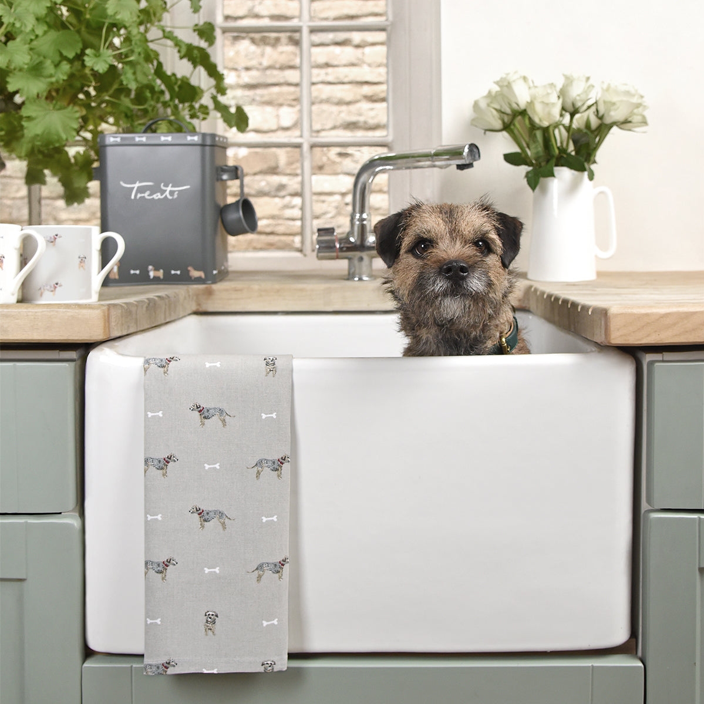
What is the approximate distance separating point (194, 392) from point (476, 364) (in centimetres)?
34

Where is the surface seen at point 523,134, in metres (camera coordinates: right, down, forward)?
(0.37, -0.47, 1.54)

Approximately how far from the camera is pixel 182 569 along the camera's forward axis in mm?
851

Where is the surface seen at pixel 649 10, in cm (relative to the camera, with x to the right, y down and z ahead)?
(69, -79, 165)

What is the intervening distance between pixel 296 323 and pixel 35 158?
69 cm

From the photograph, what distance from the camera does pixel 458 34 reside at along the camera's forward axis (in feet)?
5.46

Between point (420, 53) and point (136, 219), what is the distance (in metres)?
0.92

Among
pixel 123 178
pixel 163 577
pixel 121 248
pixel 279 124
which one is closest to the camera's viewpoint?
pixel 163 577

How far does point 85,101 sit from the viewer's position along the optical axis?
155cm

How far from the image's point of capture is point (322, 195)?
2092 mm

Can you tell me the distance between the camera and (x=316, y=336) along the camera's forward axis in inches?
57.6

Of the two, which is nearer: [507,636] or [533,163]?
[507,636]

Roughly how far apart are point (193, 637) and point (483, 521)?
377mm

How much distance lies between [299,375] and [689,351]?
467mm

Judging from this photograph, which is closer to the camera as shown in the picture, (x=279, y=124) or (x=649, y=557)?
(x=649, y=557)

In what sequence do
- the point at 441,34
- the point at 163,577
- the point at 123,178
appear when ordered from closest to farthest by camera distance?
the point at 163,577 → the point at 123,178 → the point at 441,34

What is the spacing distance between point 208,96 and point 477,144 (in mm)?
751

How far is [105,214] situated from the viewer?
4.62 feet

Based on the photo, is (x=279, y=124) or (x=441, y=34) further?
(x=279, y=124)

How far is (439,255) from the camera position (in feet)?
3.72

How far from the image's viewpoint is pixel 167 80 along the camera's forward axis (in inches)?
62.3

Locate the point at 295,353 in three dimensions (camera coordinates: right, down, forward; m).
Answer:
(-0.12, 0.00, 1.48)

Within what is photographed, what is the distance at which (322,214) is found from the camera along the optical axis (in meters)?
2.07
